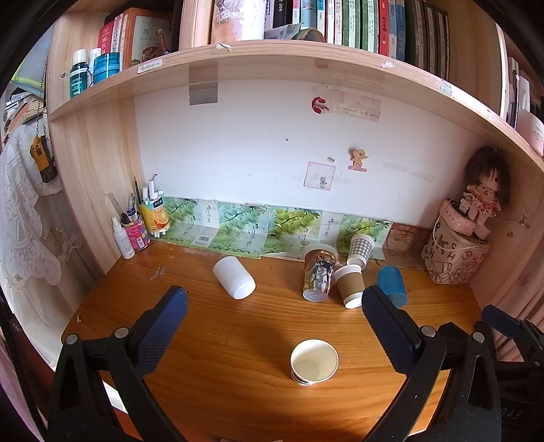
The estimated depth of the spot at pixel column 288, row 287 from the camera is 471 mm.
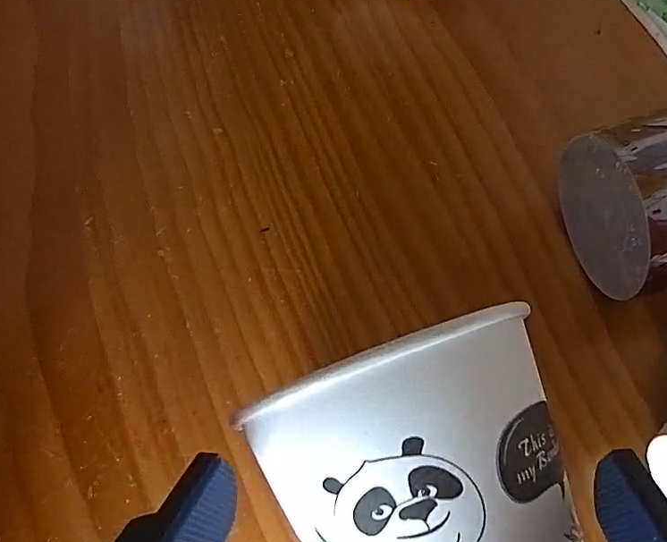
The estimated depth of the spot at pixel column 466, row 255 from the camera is 178 mm.
